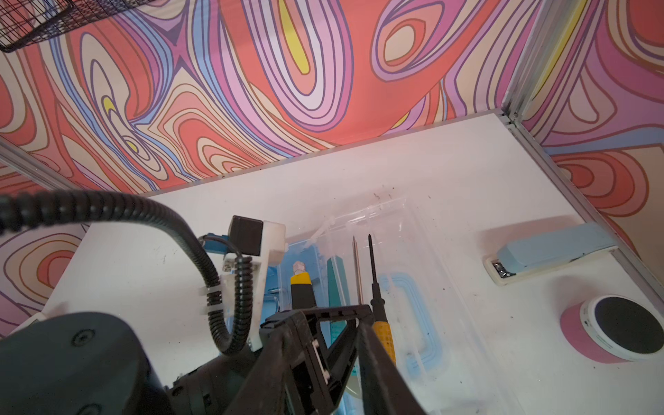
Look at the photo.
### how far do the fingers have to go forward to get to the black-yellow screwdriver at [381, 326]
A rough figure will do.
4 inches.

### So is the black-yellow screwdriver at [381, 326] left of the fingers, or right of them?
Right.

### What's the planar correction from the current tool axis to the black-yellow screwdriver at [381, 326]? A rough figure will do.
3 inches right, 5 inches down.

